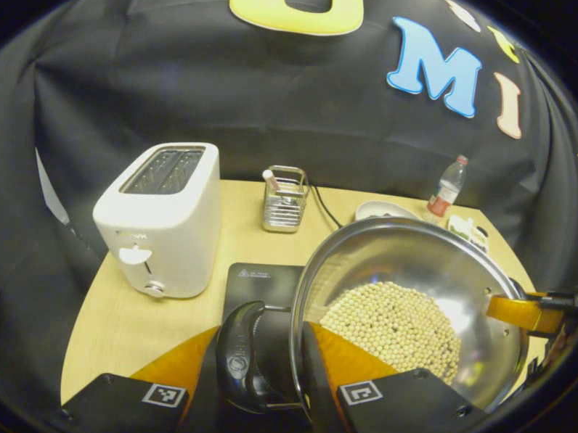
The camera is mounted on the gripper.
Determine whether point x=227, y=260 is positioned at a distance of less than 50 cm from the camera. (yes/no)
yes
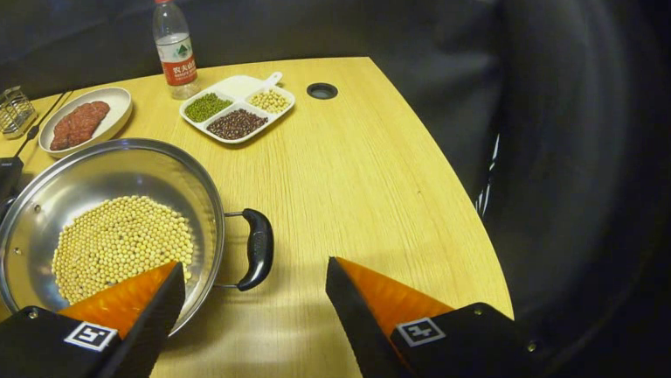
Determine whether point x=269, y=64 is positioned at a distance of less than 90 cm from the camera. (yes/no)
yes
